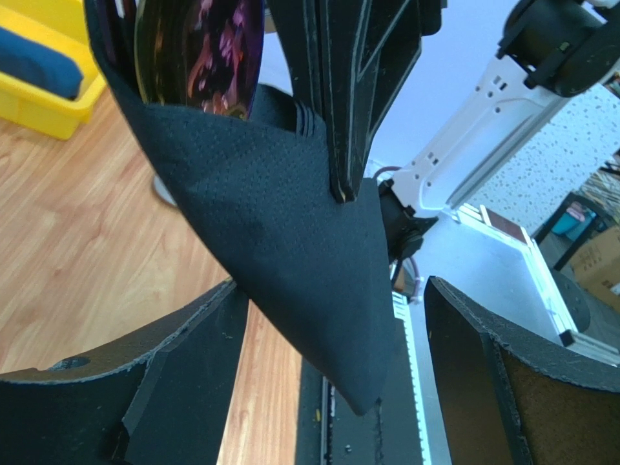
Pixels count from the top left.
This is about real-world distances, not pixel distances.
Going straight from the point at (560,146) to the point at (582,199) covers 1.02 m.
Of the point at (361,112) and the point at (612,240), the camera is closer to the point at (361,112).
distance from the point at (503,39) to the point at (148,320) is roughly 0.44 m
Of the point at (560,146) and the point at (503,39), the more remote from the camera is the point at (560,146).
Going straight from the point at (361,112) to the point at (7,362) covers 0.36 m.
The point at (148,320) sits 0.42 m from the camera.
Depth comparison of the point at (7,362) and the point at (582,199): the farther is the point at (582,199).
